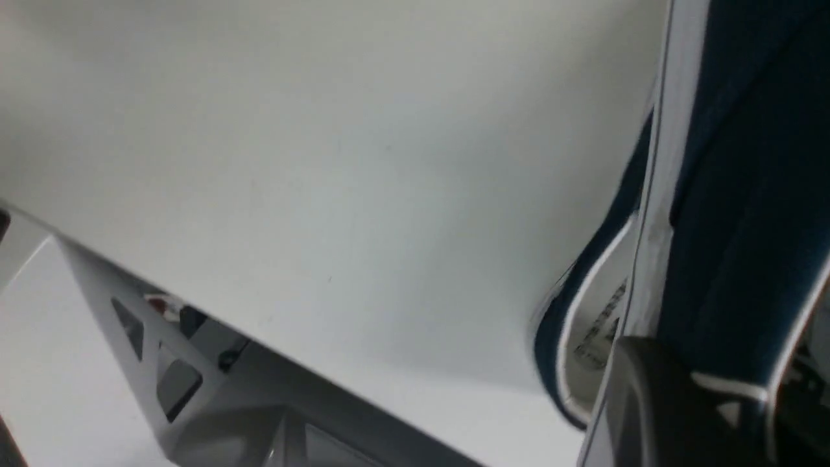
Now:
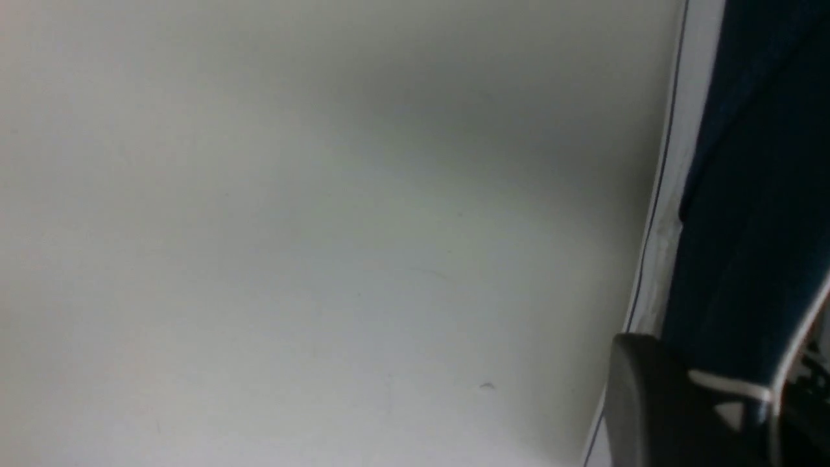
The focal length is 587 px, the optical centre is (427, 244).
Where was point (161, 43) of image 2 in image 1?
out of view
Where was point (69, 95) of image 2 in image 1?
out of view
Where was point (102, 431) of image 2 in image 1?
[217, 135]
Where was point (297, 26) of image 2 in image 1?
out of view
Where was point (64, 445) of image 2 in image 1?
[197, 138]
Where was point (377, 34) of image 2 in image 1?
out of view
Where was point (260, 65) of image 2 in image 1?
out of view
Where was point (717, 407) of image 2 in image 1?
on the gripper
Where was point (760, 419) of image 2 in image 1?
on the gripper
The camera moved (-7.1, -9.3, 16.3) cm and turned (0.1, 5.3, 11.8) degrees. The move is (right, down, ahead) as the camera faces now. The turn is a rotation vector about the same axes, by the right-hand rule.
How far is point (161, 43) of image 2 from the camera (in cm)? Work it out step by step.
In image 1: out of view, so can't triangulate
Depth by eye ≈ 17.1 cm
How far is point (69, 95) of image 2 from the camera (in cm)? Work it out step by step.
In image 1: out of view, so can't triangulate
Depth by eye ≈ 17.3 cm
